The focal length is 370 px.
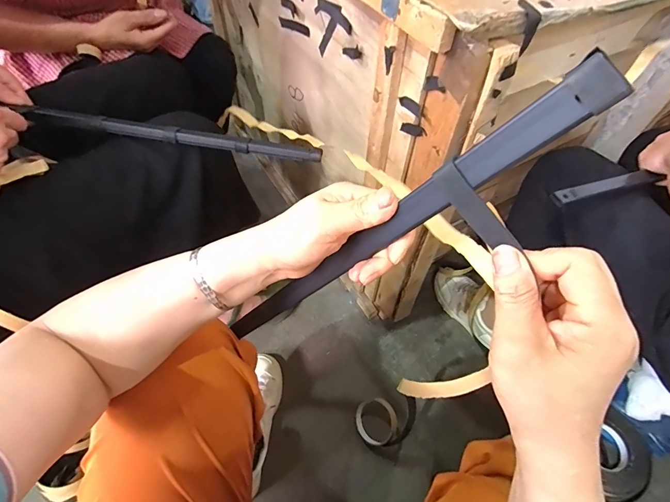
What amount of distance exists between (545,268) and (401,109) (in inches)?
13.20

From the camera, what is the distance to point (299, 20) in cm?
59.1

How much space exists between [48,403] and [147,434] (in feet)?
0.364

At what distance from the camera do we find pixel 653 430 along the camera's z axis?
716mm

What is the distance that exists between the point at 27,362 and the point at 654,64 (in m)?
1.046

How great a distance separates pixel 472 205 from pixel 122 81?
0.564m

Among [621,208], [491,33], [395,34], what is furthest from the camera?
[621,208]

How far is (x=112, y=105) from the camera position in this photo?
0.536 m

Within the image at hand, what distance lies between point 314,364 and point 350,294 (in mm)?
187

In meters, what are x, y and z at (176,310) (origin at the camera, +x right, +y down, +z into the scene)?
(-0.120, 0.045, 0.282)

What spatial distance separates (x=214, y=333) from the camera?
1.186 feet

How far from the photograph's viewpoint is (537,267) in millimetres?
198

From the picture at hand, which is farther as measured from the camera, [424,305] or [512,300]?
[424,305]

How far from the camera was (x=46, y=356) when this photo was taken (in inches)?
10.04

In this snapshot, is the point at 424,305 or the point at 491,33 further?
the point at 424,305

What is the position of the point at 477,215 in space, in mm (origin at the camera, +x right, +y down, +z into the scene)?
(79, -20, 206)

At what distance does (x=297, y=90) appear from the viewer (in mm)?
715

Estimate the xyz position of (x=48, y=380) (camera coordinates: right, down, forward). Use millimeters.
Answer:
(-189, 86, 245)

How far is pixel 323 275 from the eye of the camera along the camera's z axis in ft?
1.014

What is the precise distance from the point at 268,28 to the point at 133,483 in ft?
2.448

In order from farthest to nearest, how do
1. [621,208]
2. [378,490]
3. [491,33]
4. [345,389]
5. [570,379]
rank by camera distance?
[345,389] > [378,490] > [621,208] > [491,33] > [570,379]

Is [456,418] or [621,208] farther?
[456,418]

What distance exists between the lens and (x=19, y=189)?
1.393 feet
